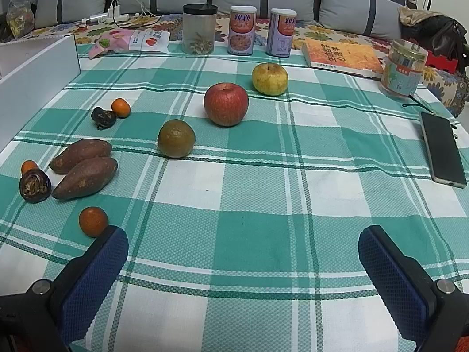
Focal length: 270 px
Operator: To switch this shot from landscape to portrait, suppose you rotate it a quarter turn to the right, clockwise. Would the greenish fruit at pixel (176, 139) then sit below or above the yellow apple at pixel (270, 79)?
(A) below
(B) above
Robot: B
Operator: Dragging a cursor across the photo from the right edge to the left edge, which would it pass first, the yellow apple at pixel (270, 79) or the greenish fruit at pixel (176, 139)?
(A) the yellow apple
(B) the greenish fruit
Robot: A
